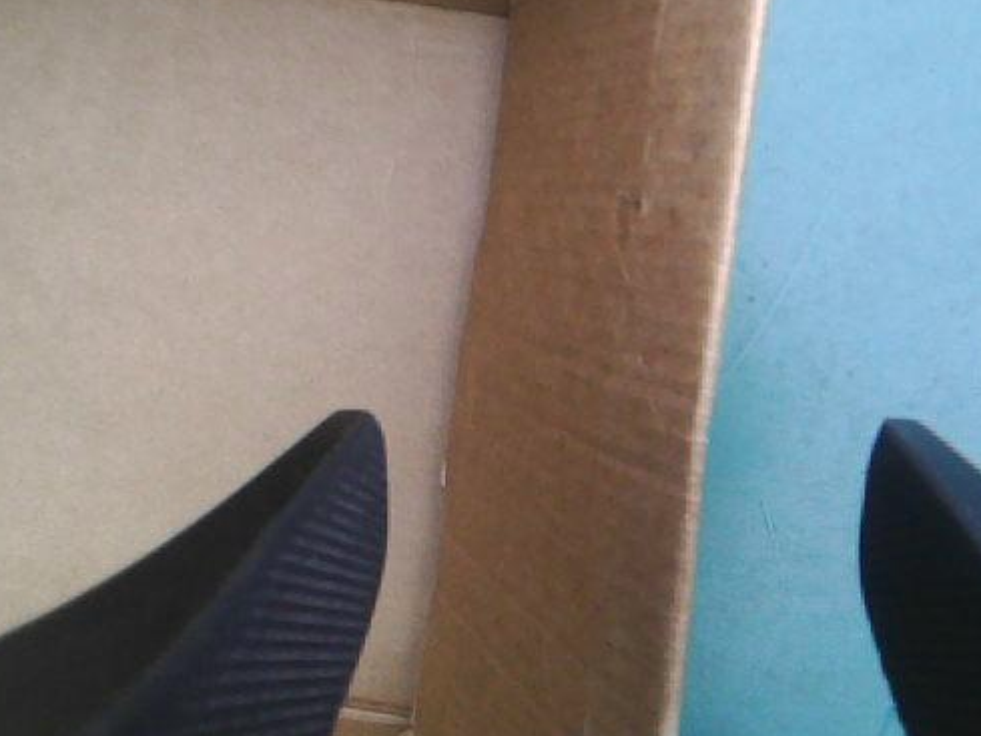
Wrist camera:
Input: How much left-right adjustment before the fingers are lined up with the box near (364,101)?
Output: About 66 mm left.
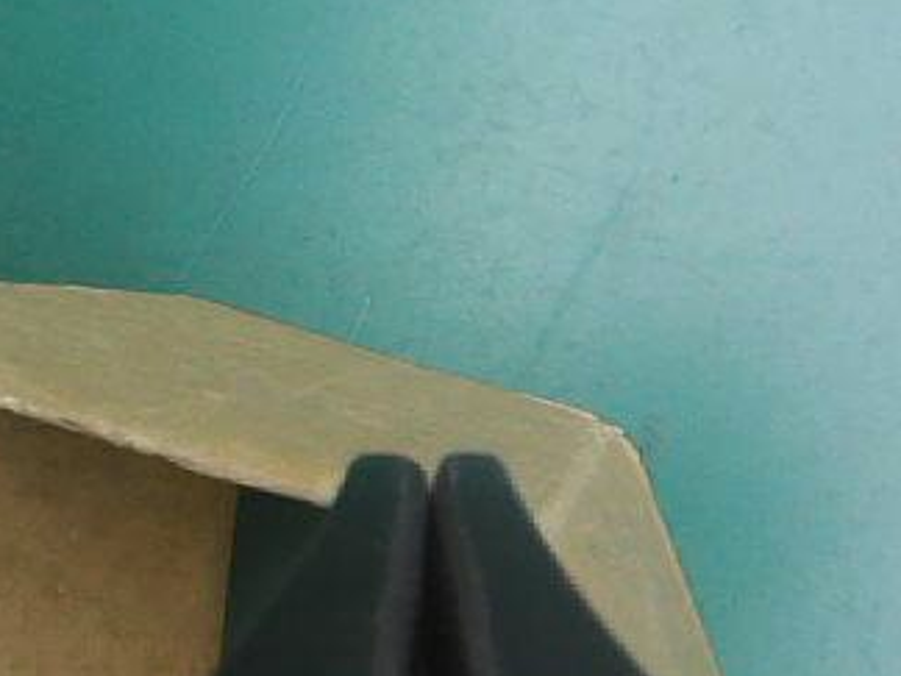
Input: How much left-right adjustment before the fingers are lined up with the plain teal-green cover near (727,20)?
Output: About 71 mm right.
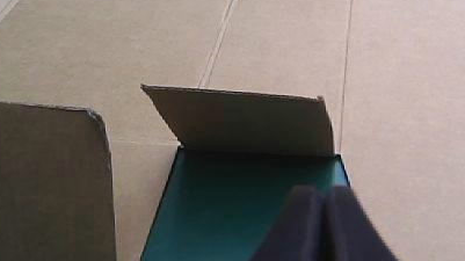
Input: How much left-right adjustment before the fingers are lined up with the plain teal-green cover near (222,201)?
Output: About 55 mm left.
